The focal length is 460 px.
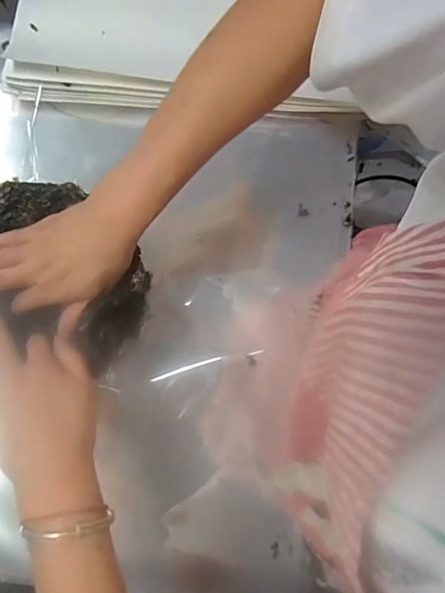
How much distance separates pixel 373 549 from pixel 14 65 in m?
0.543

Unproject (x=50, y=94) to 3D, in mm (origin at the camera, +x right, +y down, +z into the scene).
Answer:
(-205, -237, 499)

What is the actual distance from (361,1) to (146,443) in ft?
1.449

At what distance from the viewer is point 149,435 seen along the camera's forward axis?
515 mm

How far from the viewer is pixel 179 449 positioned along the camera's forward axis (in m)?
0.519

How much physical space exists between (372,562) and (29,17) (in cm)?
61.5

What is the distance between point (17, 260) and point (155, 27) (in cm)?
34.6

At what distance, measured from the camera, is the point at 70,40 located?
0.519 meters

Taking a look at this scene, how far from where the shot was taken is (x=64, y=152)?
47.1cm

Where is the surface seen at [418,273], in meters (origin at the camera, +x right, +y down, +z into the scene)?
(0.099, -0.013, 0.266)

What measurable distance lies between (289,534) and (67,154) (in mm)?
467

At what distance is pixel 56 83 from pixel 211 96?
0.277 metres

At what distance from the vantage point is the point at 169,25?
1.759 ft

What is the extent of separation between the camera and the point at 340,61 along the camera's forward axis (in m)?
0.280

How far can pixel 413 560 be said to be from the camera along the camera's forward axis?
23.7cm

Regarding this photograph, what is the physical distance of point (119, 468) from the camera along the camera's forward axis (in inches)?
19.45

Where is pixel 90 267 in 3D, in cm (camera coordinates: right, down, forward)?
(-11.1, -2.4, 35.6)

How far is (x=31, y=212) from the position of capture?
1.268ft
